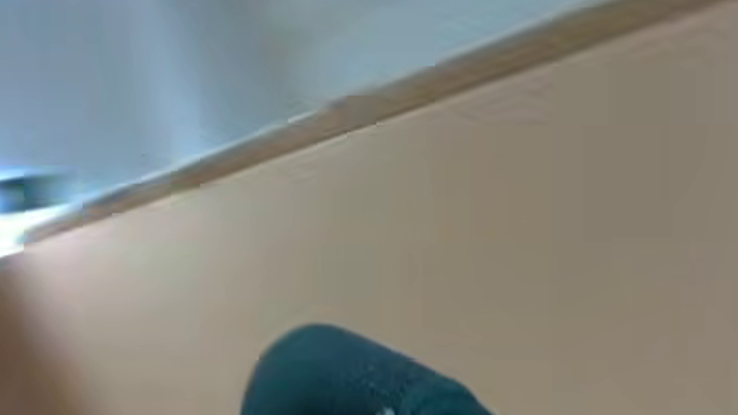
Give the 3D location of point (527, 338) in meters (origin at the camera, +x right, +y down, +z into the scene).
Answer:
(0.144, 0.119, 0.523)

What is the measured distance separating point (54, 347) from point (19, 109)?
6.040 ft

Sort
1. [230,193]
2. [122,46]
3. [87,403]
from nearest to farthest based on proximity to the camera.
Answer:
1. [230,193]
2. [87,403]
3. [122,46]

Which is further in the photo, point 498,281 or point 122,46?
point 122,46

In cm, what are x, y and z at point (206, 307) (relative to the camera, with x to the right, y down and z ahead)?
(-20.4, 12.8, 78.2)

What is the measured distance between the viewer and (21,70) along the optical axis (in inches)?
101.51

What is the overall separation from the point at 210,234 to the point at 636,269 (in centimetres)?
49.5

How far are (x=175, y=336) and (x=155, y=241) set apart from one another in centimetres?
13.7

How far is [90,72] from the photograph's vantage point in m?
2.722

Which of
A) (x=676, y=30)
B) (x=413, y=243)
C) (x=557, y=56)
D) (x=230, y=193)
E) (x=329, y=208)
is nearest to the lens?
(x=676, y=30)

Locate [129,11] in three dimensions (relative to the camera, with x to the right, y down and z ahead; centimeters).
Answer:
(-107.2, -88.4, 282.2)

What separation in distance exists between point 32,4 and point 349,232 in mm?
2586

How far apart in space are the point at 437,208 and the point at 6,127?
8.199ft

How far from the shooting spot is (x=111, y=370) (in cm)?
96.7

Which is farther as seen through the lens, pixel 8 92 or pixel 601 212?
pixel 8 92

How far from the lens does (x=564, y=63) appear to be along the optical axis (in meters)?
0.445

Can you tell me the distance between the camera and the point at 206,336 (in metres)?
0.798

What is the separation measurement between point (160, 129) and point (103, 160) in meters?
0.284

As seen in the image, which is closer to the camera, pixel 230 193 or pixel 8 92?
pixel 230 193

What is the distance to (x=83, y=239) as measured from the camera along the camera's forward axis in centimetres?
91.1

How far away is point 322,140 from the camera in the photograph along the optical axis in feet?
1.985

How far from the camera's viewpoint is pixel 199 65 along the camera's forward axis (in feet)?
9.675

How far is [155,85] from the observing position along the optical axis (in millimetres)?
2843
